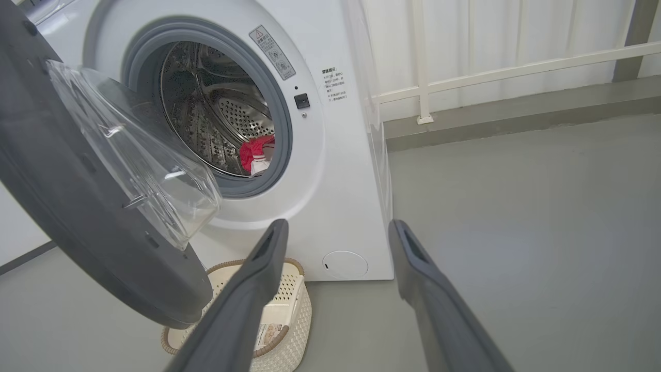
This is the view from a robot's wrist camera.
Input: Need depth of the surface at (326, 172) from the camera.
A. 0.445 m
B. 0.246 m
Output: A
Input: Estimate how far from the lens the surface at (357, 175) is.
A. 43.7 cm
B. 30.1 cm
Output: A
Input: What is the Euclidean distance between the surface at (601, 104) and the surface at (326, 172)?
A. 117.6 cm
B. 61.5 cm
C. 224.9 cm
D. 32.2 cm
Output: A
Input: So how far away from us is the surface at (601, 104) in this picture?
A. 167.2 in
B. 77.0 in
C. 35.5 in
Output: C
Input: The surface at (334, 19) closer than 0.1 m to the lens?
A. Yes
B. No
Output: B
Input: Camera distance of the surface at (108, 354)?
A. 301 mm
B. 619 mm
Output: B
